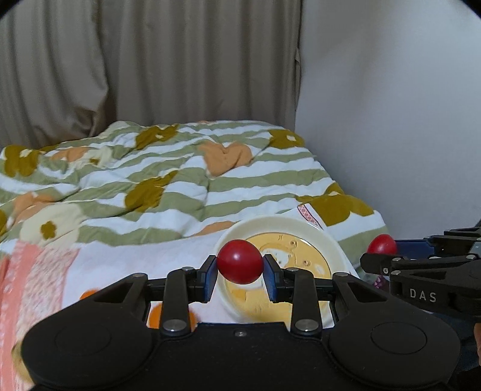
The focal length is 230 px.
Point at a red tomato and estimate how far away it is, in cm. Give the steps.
Pixel: (240, 261)
Endpoints: (223, 246), (257, 279)
Apparent size = √((257 − 223)² + (279 − 246)²) = 47 px
Real size ≈ 3.1 cm
Depth = focal length × real size / apparent size = 230 × 3.1 / 47 = 15.2 cm
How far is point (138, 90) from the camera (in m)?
1.06
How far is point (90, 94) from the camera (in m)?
0.87
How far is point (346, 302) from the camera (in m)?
0.07
